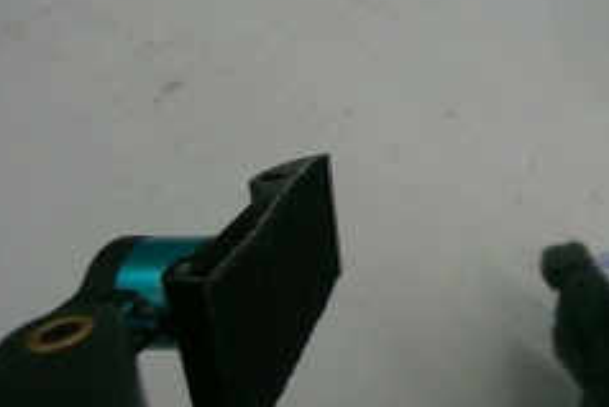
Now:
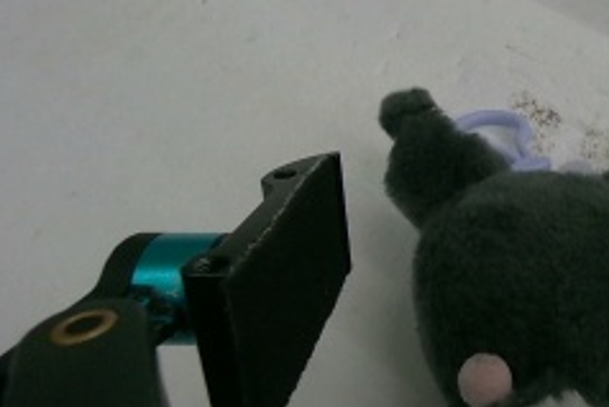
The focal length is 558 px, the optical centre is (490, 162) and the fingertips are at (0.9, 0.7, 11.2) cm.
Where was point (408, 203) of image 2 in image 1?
[579, 365]
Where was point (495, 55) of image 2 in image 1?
out of view
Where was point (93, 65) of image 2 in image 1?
[250, 169]
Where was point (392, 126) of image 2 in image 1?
[557, 280]
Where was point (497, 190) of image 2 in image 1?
out of view
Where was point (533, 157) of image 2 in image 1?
out of view
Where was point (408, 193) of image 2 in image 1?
[579, 355]
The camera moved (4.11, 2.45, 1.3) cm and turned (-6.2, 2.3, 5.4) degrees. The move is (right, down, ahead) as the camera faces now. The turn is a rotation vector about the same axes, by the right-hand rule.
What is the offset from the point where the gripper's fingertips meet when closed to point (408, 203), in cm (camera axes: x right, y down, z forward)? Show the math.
Match in image 1: (579, 365)
Lens distortion: small
Corrected for the turn = (579, 365) rotated by (6.2, -2.3, -5.4) degrees = (569, 290)
Shift in x = 569 - 408 = 161 px
Pixels from centre = 569 - 490 = 79 px
Depth = (focal length * move right - pixels from centre * move ahead) / shift = (558 * 4.11 - 79 * 1.3) / 161 = (2293.38 - 102.7) / 161 = 2190.68 / 161 = 13.6 cm
Right of the camera = (x - centre x) * depth / focal length = (408 - 490) * 13.6 / 558 = -2.0 cm
Down from the camera = (y - centre y) * depth / focal length = (203 - 162) * 13.6 / 558 = 1.0 cm
From the fingertips = (right, down, depth) - fingertips = (-2.0, 1.0, 13.6) - (0.9, 0.7, 11.2) = (-2.9, 0.3, 2.4) cm
Would closing now pinch that exact spot? no
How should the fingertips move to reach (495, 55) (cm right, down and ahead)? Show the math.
Match in image 1: out of view, so can't triangulate
Estimated depth: about 21.2 cm
Right of the camera = (x - centre x) * depth / focal length = (495 - 490) * 21.2 / 558 = 0.2 cm
Down from the camera = (y - centre y) * depth / focal length = (55 - 162) * 21.2 / 558 = -4.1 cm
From the fingertips = (right, down, depth) - fingertips = (0.2, -4.1, 21.2) - (0.9, 0.7, 11.2) = (-0.7, -4.8, 10.0) cm
Would closing now pinch that exact spot? no
